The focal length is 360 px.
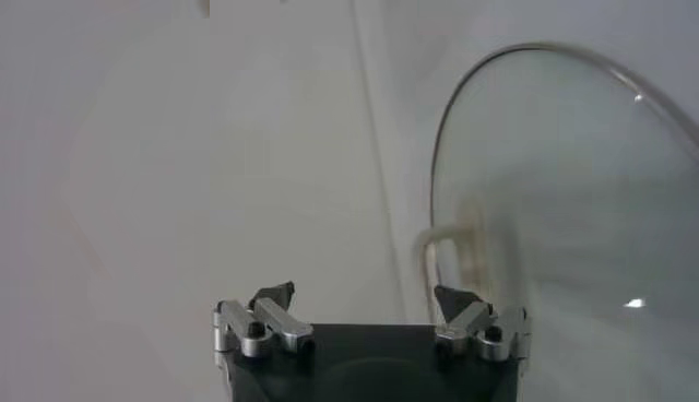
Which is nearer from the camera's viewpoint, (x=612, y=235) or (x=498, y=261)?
(x=612, y=235)

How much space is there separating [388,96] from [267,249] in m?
0.307

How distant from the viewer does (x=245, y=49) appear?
0.601m

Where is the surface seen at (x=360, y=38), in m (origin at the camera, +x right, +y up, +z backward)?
(0.016, 0.264, -0.579)

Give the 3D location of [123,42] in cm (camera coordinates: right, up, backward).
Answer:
(-37.1, 26.2, -58.1)

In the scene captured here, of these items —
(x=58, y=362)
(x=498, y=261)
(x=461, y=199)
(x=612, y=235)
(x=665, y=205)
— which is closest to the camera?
(x=665, y=205)

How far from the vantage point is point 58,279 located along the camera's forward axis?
556 millimetres

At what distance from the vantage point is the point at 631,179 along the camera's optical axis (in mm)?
163

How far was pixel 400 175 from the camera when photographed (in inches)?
19.58

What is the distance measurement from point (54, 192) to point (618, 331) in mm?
719

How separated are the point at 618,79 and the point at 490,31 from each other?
100mm

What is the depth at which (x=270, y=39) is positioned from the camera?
0.607m

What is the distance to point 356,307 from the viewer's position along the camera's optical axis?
0.600 meters

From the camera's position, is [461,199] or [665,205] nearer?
[665,205]

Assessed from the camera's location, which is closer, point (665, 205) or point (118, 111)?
point (665, 205)

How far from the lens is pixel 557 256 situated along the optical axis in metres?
0.215

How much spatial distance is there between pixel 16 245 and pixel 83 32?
1.157 feet

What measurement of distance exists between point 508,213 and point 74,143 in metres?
0.642

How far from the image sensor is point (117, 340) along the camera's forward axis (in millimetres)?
560

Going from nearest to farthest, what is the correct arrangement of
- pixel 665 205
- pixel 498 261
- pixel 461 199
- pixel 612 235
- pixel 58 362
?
pixel 665 205 → pixel 612 235 → pixel 498 261 → pixel 461 199 → pixel 58 362

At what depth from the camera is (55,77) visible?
0.567m

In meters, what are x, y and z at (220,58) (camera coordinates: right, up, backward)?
(-0.219, 0.240, -0.596)
